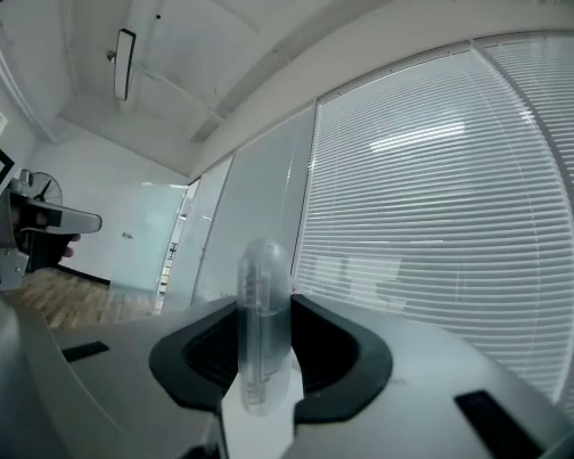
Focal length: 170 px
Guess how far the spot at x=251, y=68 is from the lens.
approx. 1.37 m

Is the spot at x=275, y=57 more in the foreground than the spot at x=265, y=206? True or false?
false

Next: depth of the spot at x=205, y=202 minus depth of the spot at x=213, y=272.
approx. 0.52 m

